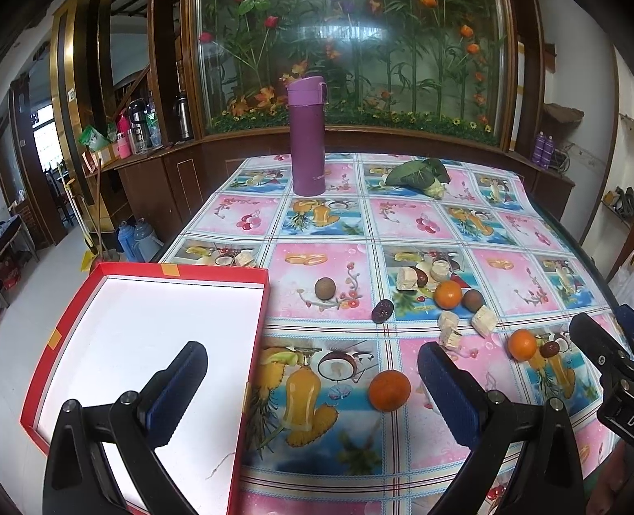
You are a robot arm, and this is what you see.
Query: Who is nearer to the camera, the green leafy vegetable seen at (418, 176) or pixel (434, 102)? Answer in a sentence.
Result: Of pixel (434, 102) and the green leafy vegetable seen at (418, 176), the one nearer the lens is the green leafy vegetable seen at (418, 176).
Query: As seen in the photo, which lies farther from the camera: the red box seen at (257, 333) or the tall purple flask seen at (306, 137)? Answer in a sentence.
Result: Of the red box seen at (257, 333) and the tall purple flask seen at (306, 137), the camera is farther from the tall purple flask.
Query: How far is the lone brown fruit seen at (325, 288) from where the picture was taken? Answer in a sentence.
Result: The camera sees the lone brown fruit seen at (325, 288) at a depth of 261 mm.
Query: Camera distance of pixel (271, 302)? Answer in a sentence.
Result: The z-distance from the camera to pixel (271, 302) is 267 mm.
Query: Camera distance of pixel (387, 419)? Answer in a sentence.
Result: The image puts pixel (387, 419) at a depth of 163 mm.
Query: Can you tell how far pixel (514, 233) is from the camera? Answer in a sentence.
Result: In this image, the depth of pixel (514, 233) is roughly 375 mm.
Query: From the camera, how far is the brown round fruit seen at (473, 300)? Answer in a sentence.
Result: The brown round fruit seen at (473, 300) sits 234 mm from the camera.
